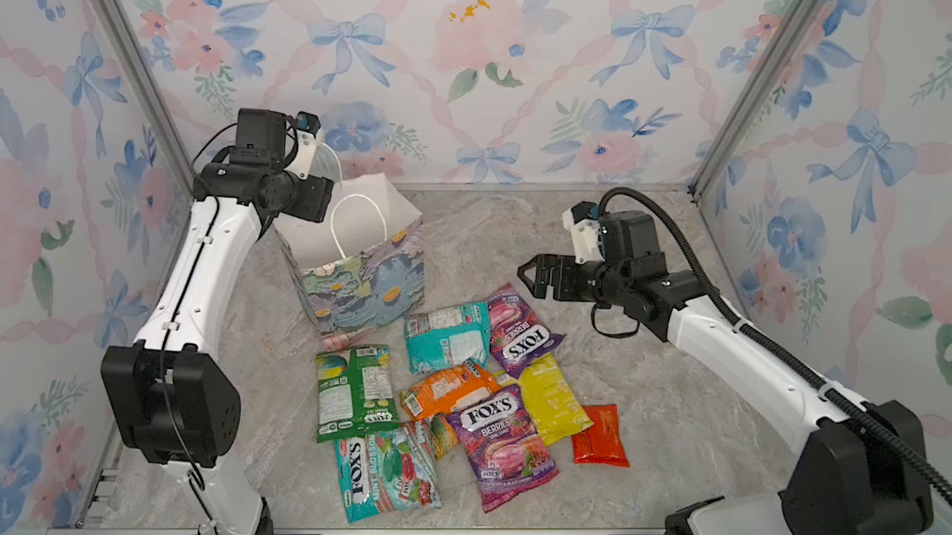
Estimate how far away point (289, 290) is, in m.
1.053
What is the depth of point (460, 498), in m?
0.814
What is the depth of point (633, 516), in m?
0.799
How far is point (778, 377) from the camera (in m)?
0.489
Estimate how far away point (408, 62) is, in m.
1.035
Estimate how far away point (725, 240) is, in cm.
118.9
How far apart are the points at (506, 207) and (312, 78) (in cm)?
50.2
